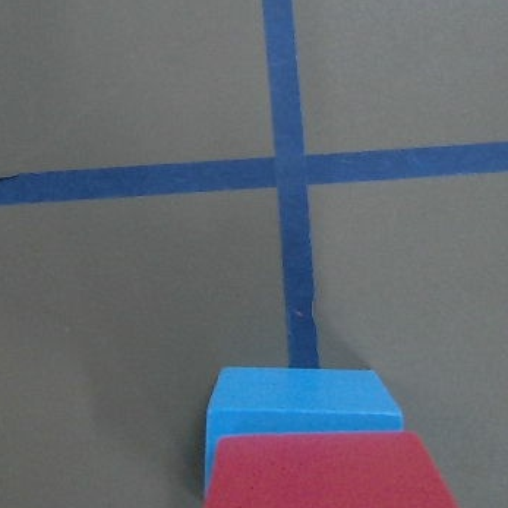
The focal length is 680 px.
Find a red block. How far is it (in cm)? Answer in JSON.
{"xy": [359, 483], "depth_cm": 14.8}
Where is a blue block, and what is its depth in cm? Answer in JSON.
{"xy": [340, 410], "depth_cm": 17.6}
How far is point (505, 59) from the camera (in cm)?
22.9
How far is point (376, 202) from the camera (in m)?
0.226
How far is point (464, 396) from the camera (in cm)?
22.4
